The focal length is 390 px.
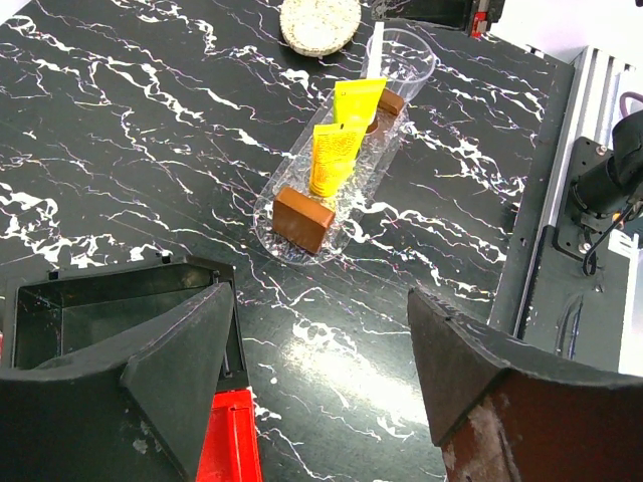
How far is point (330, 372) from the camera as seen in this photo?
15.95 inches

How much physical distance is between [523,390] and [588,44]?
32.34 inches

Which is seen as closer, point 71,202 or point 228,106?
point 71,202

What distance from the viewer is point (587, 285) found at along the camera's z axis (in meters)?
0.488

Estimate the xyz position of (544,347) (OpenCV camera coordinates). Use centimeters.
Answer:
(25.7, 12.0, 45.1)

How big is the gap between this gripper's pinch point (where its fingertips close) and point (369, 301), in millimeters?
299

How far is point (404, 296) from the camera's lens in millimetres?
448

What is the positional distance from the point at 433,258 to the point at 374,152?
0.486ft

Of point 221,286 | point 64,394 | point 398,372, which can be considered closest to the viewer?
point 64,394

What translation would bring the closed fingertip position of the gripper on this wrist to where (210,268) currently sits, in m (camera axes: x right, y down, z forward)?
(-0.104, 0.003, 0.220)

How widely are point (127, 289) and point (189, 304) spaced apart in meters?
0.293

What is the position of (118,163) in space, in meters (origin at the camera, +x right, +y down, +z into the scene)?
(-0.237, -0.094, 0.450)

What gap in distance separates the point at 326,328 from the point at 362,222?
136 millimetres

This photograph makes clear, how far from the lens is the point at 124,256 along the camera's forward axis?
41.3 centimetres

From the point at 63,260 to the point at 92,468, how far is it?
40.8cm

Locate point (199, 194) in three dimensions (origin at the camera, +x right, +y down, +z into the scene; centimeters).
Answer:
(-14.3, -5.8, 45.3)

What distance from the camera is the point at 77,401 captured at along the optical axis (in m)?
0.056

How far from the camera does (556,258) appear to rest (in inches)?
19.52

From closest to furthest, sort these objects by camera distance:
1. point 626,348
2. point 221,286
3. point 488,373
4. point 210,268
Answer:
point 488,373 → point 221,286 → point 210,268 → point 626,348

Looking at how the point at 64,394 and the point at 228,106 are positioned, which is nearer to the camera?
the point at 64,394

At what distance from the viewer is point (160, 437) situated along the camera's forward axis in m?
0.085

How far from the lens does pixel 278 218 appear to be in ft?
1.343

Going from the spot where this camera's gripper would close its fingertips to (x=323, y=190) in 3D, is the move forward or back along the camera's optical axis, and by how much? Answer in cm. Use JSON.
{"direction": "forward", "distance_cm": 24.3}

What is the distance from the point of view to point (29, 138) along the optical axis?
444 millimetres

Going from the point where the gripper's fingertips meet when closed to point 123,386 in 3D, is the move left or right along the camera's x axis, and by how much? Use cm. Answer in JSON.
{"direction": "left", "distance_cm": 3.3}

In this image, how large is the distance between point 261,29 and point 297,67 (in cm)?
8.4

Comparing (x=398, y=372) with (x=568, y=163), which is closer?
(x=398, y=372)
